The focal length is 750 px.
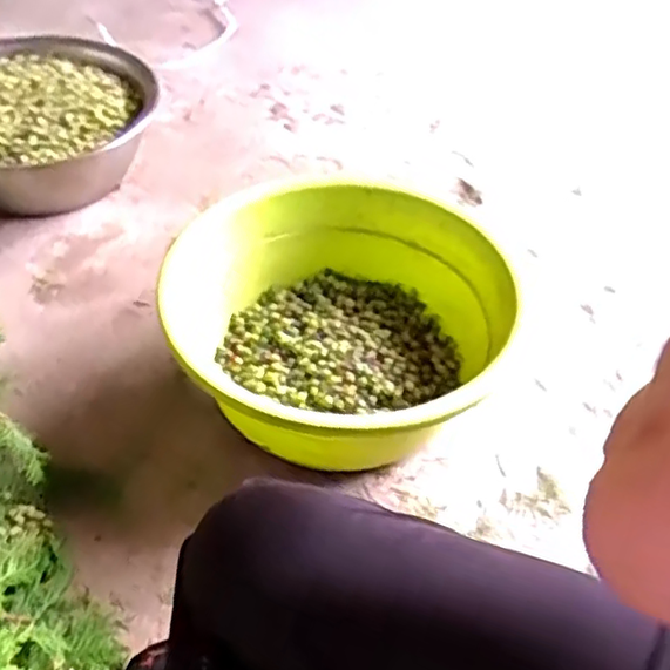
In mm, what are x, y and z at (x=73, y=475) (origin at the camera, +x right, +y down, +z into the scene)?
(-333, 179, 923)

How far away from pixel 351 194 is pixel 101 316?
41.6 cm

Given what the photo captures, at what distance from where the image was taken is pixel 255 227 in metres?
1.098

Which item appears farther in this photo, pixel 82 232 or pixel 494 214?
pixel 494 214

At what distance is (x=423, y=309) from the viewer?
1.101 meters

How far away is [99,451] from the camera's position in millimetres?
968

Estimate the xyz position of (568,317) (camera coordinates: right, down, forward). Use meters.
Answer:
(0.356, -0.025, 1.189)

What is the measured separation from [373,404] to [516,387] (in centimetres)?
24.6

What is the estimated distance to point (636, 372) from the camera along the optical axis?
1.128 metres

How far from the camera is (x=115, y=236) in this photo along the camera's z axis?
1253 millimetres

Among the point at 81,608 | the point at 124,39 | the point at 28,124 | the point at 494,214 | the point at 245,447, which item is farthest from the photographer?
the point at 124,39

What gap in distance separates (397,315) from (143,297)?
15.15 inches

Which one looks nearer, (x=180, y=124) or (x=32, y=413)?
(x=32, y=413)

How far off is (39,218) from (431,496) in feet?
2.643

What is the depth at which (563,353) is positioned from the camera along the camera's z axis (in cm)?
114.4

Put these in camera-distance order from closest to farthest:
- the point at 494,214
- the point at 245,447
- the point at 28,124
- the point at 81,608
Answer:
the point at 81,608 → the point at 245,447 → the point at 28,124 → the point at 494,214

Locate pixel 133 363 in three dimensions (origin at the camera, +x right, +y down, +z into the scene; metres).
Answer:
(-0.289, 0.040, 1.054)

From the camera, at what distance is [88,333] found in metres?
1.097

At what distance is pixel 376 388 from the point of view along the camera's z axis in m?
0.972

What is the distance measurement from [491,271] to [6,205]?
806 mm

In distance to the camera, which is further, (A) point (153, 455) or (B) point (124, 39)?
(B) point (124, 39)

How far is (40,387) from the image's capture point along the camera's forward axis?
1.025 meters

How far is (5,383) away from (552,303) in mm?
829
